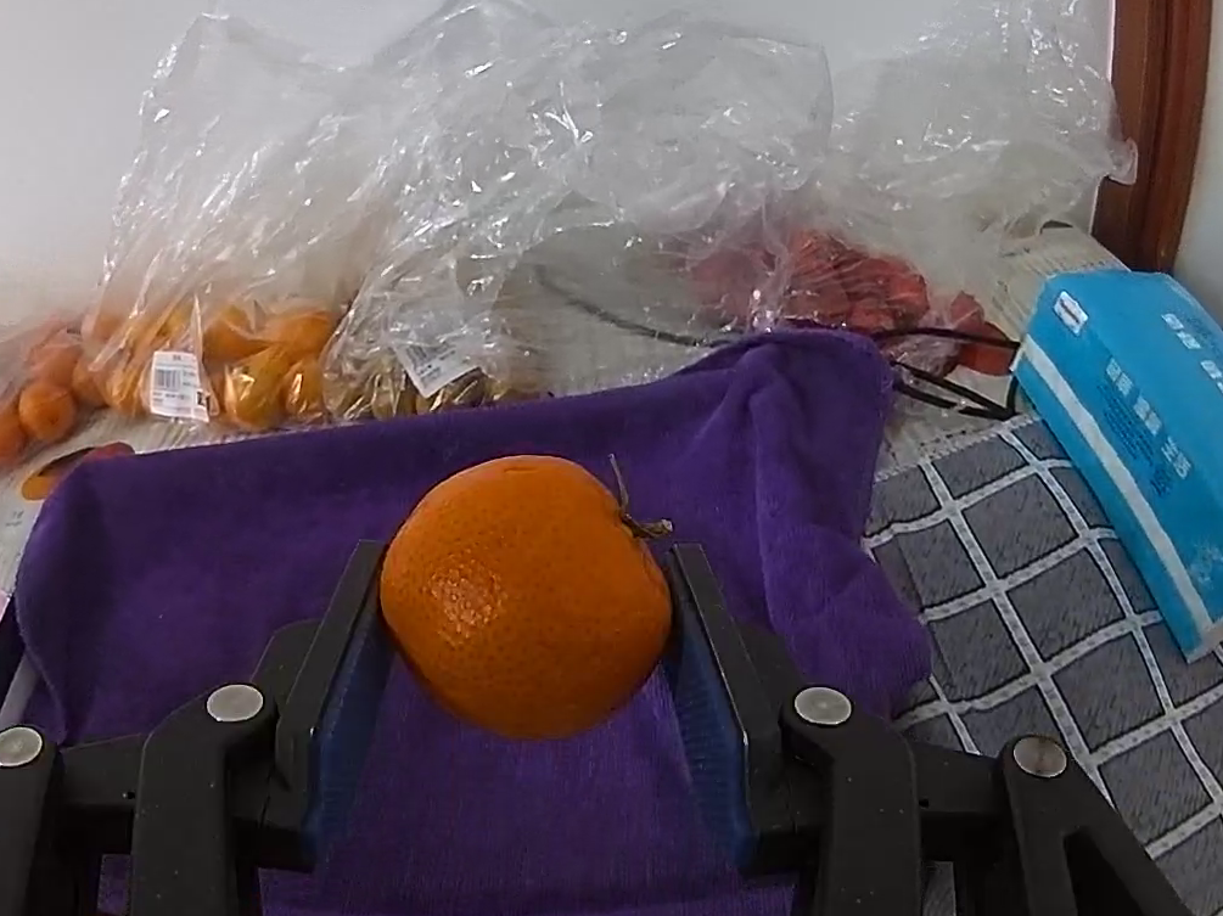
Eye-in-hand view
Query: At a constant speed, which of the orange seen at (525, 600) or the blue tissue pack seen at (1154, 453) would the camera reach later if heading straight for it?
A. the orange
B. the blue tissue pack
Result: B
Query: Would the blue tissue pack seen at (1154, 453) need a longer hook than the orange seen at (525, 600) to pull it in to the camera?
A. no
B. yes
Result: B
Query: To shrink the gap between the orange seen at (525, 600) and the blue tissue pack seen at (1154, 453), which way in the picture should the orange seen at (525, 600) be slid, left or right?
A. right
B. left
Result: A
Query: With x increasing toward the image's left edge, which of the blue tissue pack seen at (1154, 453) or the orange seen at (525, 600) has the larger x?
A. the blue tissue pack
B. the orange
Result: B
